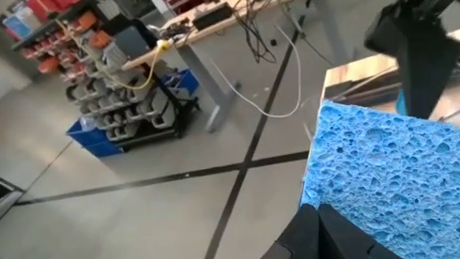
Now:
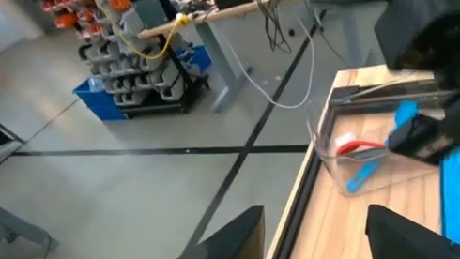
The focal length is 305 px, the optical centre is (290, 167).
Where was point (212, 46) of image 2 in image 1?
[197, 67]
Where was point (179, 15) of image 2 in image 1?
[160, 42]
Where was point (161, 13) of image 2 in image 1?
[142, 43]
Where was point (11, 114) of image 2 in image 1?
[9, 166]
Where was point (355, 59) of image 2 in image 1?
[341, 58]
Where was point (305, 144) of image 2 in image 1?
[305, 151]
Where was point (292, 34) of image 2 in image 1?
[274, 43]
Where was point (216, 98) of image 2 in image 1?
[208, 118]
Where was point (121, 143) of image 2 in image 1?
[120, 177]
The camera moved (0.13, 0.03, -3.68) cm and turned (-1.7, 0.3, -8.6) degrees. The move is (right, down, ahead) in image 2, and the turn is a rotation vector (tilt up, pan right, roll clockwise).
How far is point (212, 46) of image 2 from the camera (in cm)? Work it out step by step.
Match in image 1: (197, 67)
Lens distortion: small
Corrected for the turn = (197, 67) rotated by (1.7, -0.3, 8.6) degrees = (211, 44)
Shift in y = 44 - 46 = -2 px, too small to triangulate
Depth ≈ 255.8 cm
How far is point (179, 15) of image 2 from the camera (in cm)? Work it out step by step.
Match in image 1: (160, 42)
Lens distortion: small
Corrected for the turn = (160, 42) rotated by (1.7, -0.3, 8.6) degrees = (177, 12)
Shift in y = 12 - 15 = -3 px, too small to triangulate
Depth ≈ 211.3 cm
